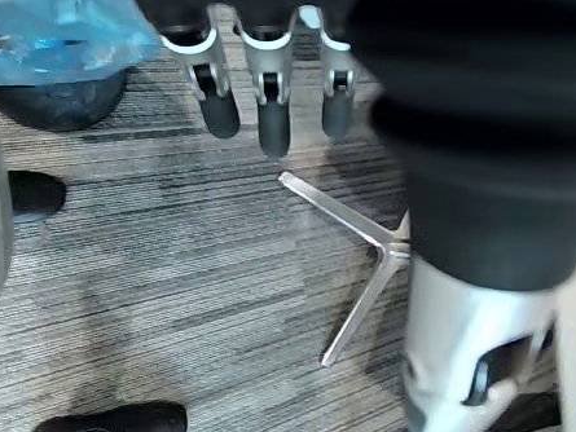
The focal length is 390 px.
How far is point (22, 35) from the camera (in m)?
0.247
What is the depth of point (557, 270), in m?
0.062
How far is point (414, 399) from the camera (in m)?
0.088
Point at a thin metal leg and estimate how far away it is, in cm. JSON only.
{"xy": [386, 269], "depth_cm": 67.8}
